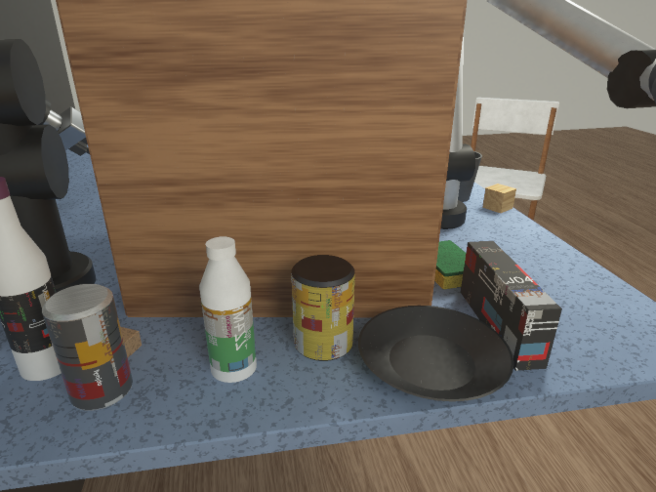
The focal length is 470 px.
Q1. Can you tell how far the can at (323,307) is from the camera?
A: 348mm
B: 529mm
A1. B

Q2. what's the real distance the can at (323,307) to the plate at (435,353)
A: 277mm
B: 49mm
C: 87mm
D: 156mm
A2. D

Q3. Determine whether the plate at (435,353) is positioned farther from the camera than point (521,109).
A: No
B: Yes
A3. A

